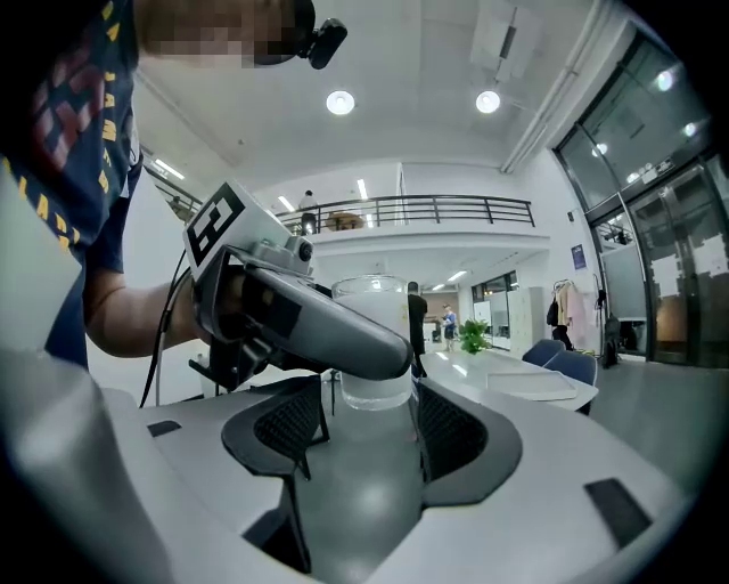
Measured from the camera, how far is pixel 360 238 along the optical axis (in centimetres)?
326.7

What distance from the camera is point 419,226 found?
122.39 inches

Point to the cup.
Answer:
(374, 299)

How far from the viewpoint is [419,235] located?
315.3cm

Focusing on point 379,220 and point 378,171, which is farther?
point 378,171

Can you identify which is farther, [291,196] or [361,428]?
[291,196]

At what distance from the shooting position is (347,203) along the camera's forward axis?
143.46 inches

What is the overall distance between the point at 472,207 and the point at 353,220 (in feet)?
9.07

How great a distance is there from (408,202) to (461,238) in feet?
4.71

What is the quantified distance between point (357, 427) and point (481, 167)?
20.309ft

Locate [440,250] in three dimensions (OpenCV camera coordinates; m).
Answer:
(1.527, -0.890, 3.306)

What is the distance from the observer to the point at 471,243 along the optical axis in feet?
9.97

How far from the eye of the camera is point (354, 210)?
3778mm

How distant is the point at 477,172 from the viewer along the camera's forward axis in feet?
11.50

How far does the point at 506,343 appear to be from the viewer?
4.54m

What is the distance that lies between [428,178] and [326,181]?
337.0 cm

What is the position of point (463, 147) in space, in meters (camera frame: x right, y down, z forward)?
(2.505, -3.763, 3.276)

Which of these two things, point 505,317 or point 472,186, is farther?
point 505,317
